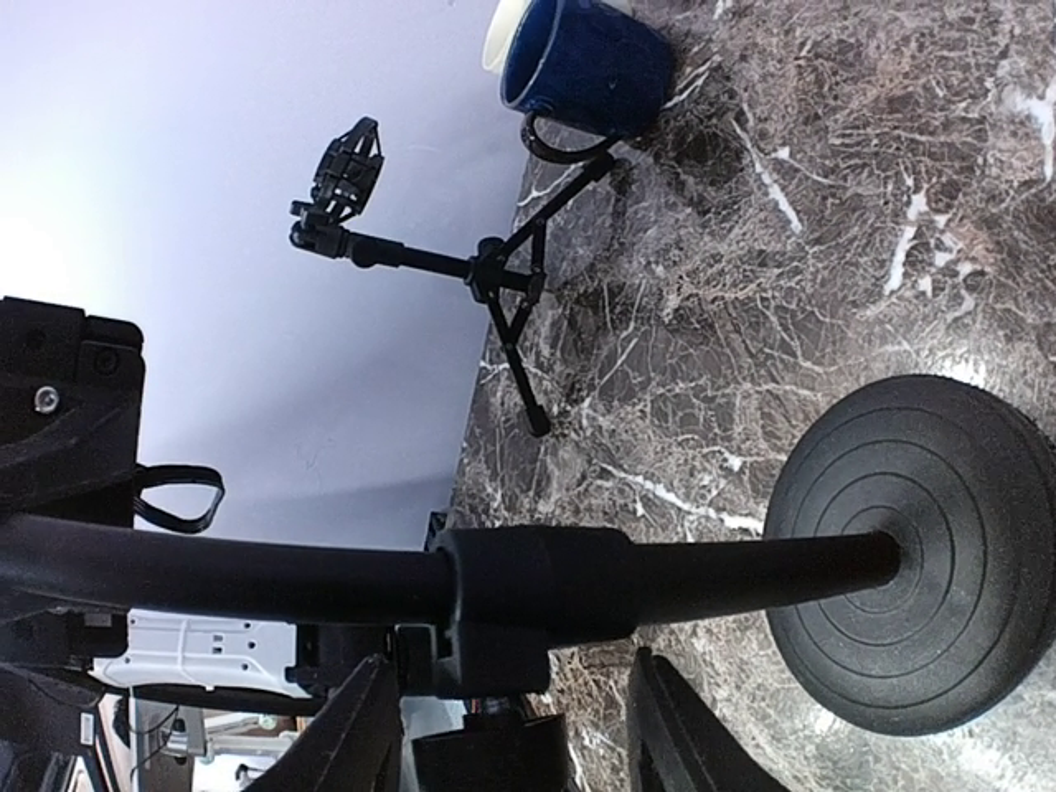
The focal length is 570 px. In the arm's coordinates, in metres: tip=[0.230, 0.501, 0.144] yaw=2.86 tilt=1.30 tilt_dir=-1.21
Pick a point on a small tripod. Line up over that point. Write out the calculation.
Small tripod: pixel (347, 177)
Going straight down, the gripper lands at: (859, 638)
Error right in the image ≈ -0.212 m
Error up in the image ≈ 0.322 m
Image right, in the arm's axes = (cos(yaw), sin(yaw)) = (cos(2.86), sin(2.86)) = (-0.961, 0.278)
Image up, in the arm's axes = (-sin(yaw), cos(yaw)) = (-0.278, -0.961)
Move = error right × image right + error up × image up = -0.212 × (-0.961, 0.278) + 0.322 × (-0.278, -0.961) = (0.114, -0.368) m
Target = tip + move = (0.230, 0.501) + (0.114, -0.368) = (0.344, 0.133) m
Length of the move = √(0.114² + (-0.368)²) = 0.385 m
Lined up already (within 0.02 m)? 0.385 ≥ 0.02, so no
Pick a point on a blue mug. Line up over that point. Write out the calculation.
Blue mug: pixel (591, 70)
Going straight down, the gripper lands at: (859, 638)
Error right in the image ≈ -0.048 m
Error up in the image ≈ 0.298 m
Image right, in the arm's axes = (cos(yaw), sin(yaw)) = (cos(2.86), sin(2.86)) = (-0.961, 0.278)
Image up, in the arm's axes = (-sin(yaw), cos(yaw)) = (-0.278, -0.961)
Move = error right × image right + error up × image up = -0.048 × (-0.961, 0.278) + 0.298 × (-0.278, -0.961) = (-0.037, -0.300) m
Target = tip + move = (0.230, 0.501) + (-0.037, -0.300) = (0.193, 0.201) m
Length of the move = √((-0.037)² + (-0.300)²) = 0.302 m
Lined up already (within 0.02 m)? 0.302 ≥ 0.02, so no
